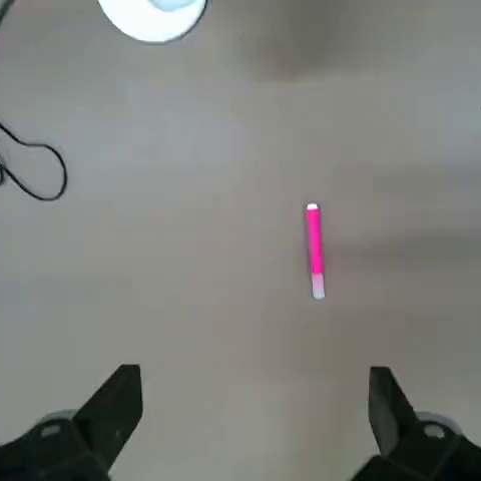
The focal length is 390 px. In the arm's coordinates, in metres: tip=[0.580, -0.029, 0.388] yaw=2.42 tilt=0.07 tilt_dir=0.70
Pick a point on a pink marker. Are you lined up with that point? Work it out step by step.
Pink marker: at (315, 250)
Where the gripper would land: (280, 227)
Gap right in the image: about 0.048 m
Gap up in the image: about -0.031 m
Image right, in the arm's axes = (cos(yaw), sin(yaw)) = (cos(2.42), sin(2.42)) = (-0.751, 0.661)
Image up, in the arm's axes = (-sin(yaw), cos(yaw)) = (-0.661, -0.751)
Move = gap right * image right + gap up * image up = 0.048 * (-0.751, 0.661) + (-0.031) * (-0.661, -0.751) = (-0.016, 0.055) m
Target = tip + move = (0.580, -0.029) + (-0.016, 0.055) = (0.564, 0.026) m
Length of the move = sqrt((-0.016)^2 + 0.055^2) = 0.057 m
Lined up (within 0.02 m)? 0.057 >= 0.02, so no
